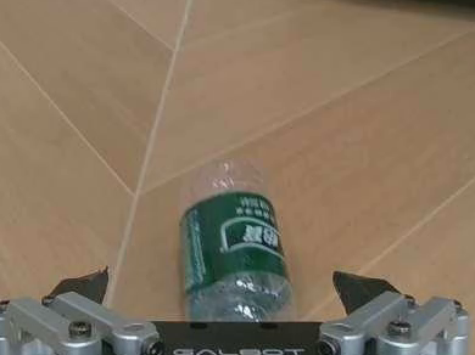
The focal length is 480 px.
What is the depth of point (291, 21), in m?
0.555
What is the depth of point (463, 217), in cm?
37.0
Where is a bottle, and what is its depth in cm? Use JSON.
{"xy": [235, 274], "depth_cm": 22.8}
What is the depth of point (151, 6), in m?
0.541
